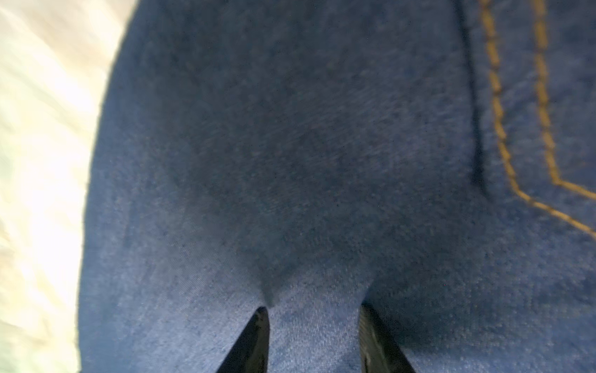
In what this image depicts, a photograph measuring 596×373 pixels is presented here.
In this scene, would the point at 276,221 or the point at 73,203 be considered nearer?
the point at 276,221

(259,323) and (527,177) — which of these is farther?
(259,323)

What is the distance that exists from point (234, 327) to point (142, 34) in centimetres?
13.4

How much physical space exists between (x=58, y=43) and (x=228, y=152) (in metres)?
0.084

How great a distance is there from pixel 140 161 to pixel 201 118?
4.4 cm

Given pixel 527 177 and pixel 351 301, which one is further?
pixel 351 301

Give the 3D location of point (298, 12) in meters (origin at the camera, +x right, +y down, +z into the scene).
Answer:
(0.000, -0.048, 0.070)

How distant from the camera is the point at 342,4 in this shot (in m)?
0.065

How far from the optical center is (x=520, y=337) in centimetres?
7.4

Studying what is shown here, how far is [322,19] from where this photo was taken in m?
0.068

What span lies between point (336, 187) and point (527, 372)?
3.32 inches

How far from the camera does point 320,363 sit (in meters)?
0.112

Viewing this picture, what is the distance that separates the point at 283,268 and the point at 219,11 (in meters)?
0.095

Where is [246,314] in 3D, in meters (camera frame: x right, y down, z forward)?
(-0.026, 0.062, 0.123)

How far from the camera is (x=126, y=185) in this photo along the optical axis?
0.125 m

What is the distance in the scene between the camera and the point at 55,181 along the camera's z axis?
136mm

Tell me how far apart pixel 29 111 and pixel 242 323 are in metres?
0.148

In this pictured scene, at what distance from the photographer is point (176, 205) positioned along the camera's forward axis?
4.64 inches

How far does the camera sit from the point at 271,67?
8.0 centimetres

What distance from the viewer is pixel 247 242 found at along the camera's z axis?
0.111 meters

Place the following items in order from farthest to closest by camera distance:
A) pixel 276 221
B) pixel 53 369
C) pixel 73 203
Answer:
pixel 53 369 > pixel 73 203 > pixel 276 221

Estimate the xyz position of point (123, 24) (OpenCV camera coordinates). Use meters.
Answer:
(-0.065, -0.056, 0.090)

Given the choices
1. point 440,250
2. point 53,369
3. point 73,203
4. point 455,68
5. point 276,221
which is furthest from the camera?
point 53,369
